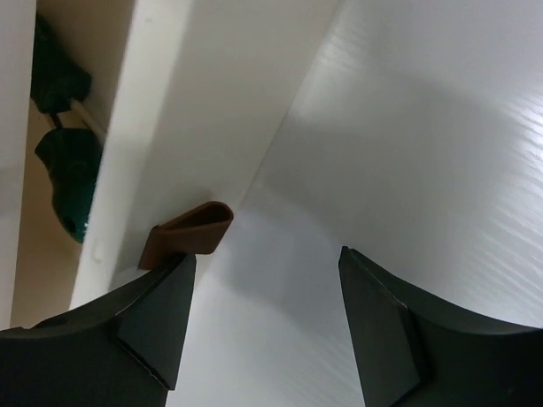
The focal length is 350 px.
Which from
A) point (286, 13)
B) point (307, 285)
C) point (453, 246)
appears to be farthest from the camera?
point (307, 285)

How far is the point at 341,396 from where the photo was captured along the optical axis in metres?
0.177

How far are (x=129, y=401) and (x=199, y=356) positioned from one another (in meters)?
0.150

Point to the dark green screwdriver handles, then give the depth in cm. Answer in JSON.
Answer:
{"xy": [67, 178], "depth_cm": 16.7}

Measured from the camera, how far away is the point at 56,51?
0.179 metres

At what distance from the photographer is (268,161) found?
0.157 metres

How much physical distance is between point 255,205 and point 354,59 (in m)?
0.077

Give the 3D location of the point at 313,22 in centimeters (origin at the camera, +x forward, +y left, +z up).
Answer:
(11.8, -1.4, 6.1)

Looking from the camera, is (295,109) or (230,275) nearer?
(295,109)

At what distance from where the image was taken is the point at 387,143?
0.131m

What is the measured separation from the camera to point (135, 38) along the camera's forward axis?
0.278ft

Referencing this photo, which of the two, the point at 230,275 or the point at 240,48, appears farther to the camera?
the point at 230,275

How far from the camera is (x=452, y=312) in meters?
0.078

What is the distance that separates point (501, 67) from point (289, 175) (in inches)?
3.33

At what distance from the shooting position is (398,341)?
82 mm

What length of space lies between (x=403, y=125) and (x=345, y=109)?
0.073 ft

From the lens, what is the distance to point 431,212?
0.130 metres

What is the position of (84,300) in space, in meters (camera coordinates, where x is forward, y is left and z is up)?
(0.122, 0.066, -0.034)
